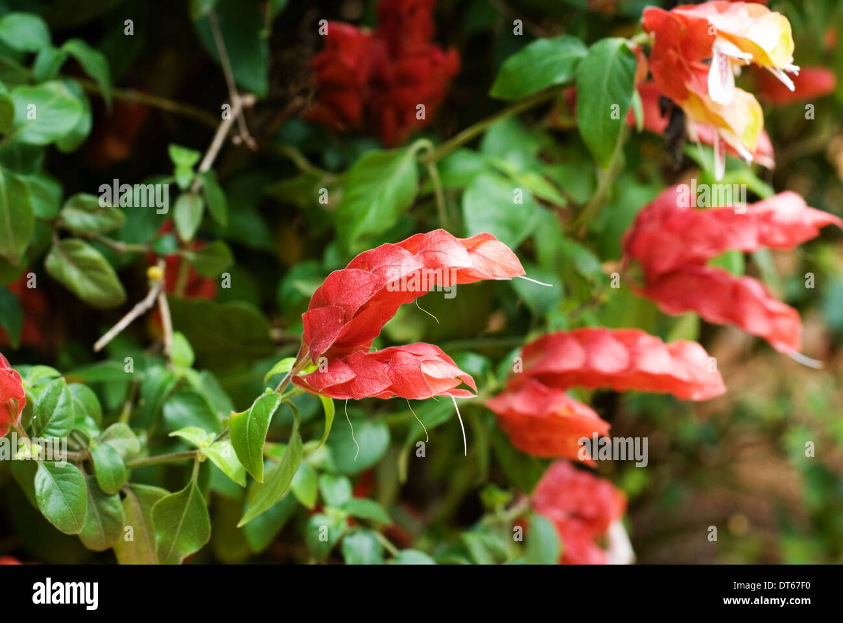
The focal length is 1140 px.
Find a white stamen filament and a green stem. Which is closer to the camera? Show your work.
White stamen filament: pixel (353, 431), depth: about 33.0 cm
Green stem: pixel (154, 101), depth: about 39.4 cm
Depths: 33.0 < 39.4
Closer: white stamen filament
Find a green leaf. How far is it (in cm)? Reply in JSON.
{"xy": [605, 95], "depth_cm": 32.4}
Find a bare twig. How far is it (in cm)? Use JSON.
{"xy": [230, 82], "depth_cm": 37.7}
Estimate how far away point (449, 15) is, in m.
0.48
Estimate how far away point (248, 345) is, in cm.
37.8
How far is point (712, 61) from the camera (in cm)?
30.4
